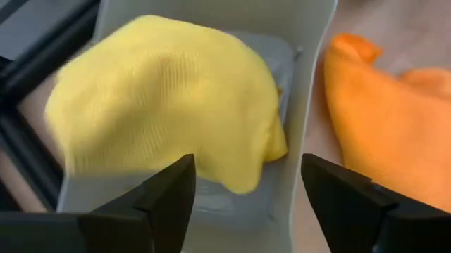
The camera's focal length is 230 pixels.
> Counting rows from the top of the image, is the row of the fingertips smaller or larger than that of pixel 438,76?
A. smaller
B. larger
B
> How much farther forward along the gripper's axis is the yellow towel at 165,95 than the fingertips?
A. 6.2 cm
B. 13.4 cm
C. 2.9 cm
C
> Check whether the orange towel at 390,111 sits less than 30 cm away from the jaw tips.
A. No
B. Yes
B
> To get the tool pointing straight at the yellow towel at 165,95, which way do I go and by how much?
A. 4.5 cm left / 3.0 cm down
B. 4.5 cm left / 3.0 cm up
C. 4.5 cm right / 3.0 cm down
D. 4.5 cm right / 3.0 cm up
B
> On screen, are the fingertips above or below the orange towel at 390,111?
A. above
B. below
B
